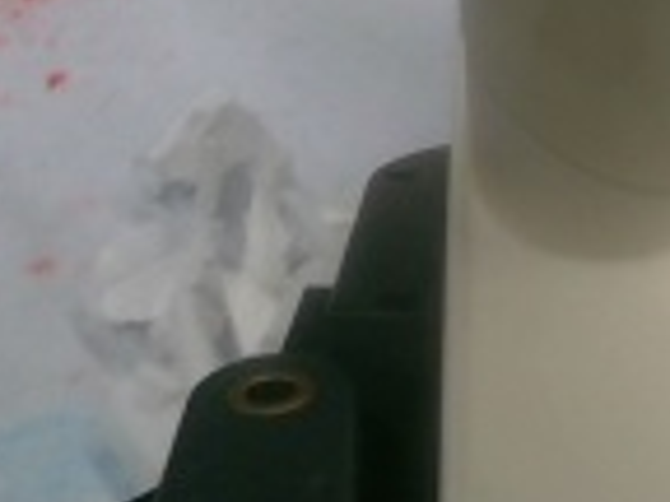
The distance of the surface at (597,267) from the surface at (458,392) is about 17 millimetres.
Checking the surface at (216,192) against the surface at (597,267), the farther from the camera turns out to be the surface at (216,192).
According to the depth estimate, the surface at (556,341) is 79 millimetres from the camera.
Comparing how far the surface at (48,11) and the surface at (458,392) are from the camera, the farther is the surface at (48,11).
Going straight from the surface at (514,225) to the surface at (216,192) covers 108 millimetres.
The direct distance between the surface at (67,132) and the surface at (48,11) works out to 35 millimetres.
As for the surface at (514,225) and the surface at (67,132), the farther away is the surface at (67,132).
